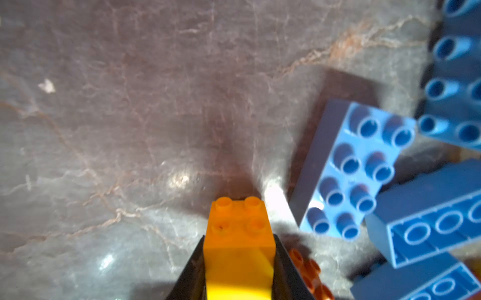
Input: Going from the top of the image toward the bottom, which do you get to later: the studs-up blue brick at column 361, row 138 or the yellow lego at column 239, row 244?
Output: the yellow lego
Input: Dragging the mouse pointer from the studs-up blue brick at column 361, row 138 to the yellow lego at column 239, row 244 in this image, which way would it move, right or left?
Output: left
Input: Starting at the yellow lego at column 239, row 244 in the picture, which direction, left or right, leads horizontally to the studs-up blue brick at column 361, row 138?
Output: right
